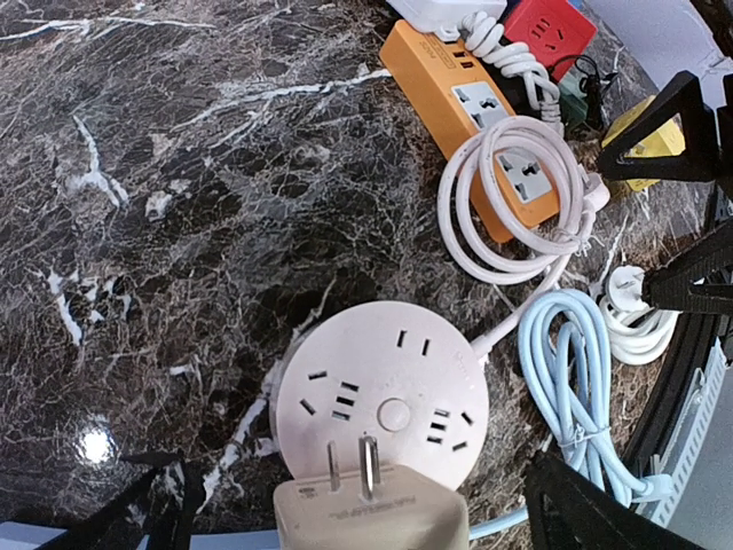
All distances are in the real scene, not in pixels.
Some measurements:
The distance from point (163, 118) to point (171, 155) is 2.6 centimeters.
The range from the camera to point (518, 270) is 21.0 centimeters.
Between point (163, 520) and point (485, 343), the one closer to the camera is point (163, 520).
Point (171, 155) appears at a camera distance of 18.5 centimeters.
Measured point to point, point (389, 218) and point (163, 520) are 18.0 centimeters apart.
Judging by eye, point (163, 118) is 18.8 centimeters from the camera.
